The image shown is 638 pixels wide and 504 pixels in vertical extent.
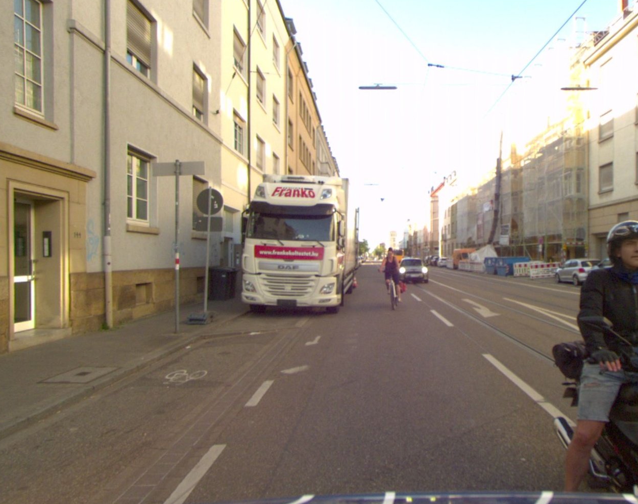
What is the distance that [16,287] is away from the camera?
8.38 meters

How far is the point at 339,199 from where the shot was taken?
528 inches

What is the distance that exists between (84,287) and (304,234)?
4.81 m

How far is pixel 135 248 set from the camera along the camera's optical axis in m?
11.2

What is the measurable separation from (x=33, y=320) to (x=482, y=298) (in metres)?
13.7

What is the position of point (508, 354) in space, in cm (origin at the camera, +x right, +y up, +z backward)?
(315, -168, -718)

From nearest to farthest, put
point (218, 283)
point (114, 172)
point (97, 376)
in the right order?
point (97, 376)
point (114, 172)
point (218, 283)

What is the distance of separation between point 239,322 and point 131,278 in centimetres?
261

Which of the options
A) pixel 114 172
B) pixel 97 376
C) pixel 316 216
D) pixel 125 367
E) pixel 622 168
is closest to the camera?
pixel 97 376

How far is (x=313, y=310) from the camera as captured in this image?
11.7 m

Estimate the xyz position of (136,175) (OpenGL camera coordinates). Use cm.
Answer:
(-424, 182, -1210)

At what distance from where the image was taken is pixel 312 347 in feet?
28.4

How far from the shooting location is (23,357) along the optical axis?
776 centimetres

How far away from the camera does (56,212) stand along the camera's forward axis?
28.3 ft

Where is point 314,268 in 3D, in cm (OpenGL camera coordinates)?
(-1, -41, -1166)

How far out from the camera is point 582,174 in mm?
28652

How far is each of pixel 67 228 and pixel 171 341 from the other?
262 centimetres

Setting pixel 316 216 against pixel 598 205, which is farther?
pixel 598 205

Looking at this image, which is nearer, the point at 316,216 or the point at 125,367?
the point at 125,367

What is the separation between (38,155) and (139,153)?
3.15 meters

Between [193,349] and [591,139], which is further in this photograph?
[591,139]

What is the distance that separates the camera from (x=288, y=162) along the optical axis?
1183 inches

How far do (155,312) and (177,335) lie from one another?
256 cm
